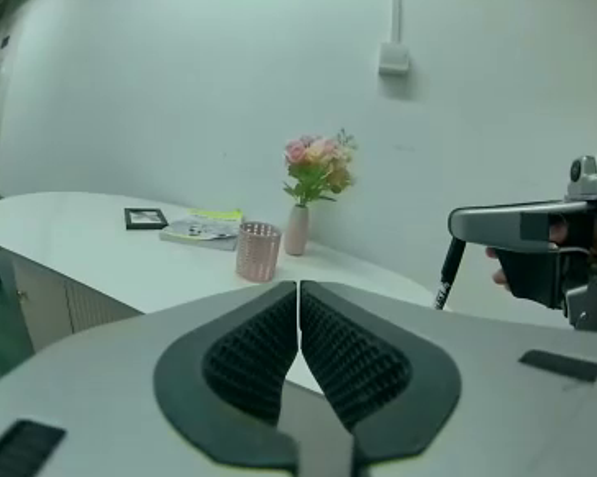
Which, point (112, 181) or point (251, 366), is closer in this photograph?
point (251, 366)

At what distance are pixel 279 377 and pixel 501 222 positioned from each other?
172 mm

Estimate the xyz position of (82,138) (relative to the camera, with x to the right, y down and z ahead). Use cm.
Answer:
(-118.1, -45.8, 101.5)

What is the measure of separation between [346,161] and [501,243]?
0.426 meters

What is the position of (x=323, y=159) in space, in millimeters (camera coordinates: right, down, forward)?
(54, -164, 501)

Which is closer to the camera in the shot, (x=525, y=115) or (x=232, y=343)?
(x=232, y=343)

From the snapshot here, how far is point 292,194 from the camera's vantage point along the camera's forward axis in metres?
0.630

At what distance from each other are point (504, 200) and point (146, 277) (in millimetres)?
980

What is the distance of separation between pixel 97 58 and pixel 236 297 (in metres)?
1.623

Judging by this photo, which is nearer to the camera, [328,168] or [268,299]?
[268,299]

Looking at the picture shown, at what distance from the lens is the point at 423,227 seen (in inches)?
29.16

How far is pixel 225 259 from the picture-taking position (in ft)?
1.888

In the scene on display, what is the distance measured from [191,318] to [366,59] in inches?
33.04

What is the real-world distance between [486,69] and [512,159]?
309 mm

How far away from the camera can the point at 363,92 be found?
0.664m

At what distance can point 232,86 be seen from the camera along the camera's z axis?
2.465ft

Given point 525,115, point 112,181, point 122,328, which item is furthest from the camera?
point 112,181

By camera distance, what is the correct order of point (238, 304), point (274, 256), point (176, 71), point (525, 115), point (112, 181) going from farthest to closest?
point (112, 181) → point (176, 71) → point (525, 115) → point (274, 256) → point (238, 304)

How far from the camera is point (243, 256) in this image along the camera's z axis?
1.641 feet

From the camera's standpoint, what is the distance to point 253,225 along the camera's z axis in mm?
548

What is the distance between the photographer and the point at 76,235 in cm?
49.3

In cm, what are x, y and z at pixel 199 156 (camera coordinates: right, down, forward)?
(-37.6, -29.2, 85.3)

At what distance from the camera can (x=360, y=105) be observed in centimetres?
67.9
